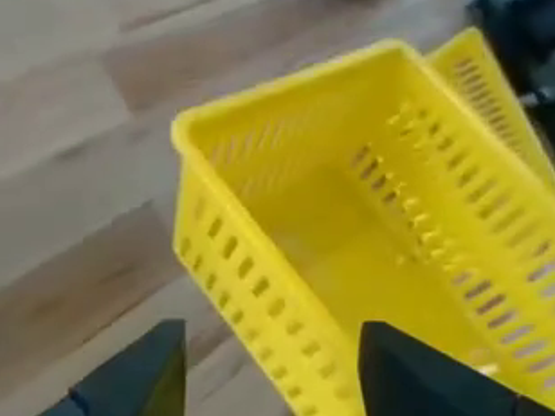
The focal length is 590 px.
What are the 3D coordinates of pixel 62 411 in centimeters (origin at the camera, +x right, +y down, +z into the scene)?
(-2.6, 2.4, 6.6)

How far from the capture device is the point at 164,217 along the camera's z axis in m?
0.320

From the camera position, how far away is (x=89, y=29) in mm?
322

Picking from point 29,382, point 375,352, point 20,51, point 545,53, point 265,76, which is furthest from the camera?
point 545,53

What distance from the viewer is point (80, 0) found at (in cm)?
32.4

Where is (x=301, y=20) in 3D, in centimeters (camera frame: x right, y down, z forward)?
(1.6, -13.1, 42.4)

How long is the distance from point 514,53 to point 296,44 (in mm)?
246

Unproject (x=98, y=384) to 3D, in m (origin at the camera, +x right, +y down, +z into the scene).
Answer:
(-0.024, 0.023, 0.074)

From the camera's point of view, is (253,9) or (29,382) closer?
(29,382)

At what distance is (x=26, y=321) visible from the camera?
26.3cm

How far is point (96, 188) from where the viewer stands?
30.1 centimetres

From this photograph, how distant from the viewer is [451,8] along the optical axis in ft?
1.767

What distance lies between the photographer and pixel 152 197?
0.319 m

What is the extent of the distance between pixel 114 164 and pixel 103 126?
2.2 cm

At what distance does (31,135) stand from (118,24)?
3.51 inches

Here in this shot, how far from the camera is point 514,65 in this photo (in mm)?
559

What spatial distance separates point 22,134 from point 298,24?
21.6 cm

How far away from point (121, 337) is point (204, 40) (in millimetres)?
191

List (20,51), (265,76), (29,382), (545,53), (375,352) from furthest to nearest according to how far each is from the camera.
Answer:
(545,53) → (265,76) → (20,51) → (29,382) → (375,352)

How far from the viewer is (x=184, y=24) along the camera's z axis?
0.362m

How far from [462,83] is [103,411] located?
1.469ft

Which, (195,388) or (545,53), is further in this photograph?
(545,53)

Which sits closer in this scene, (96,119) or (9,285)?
(9,285)
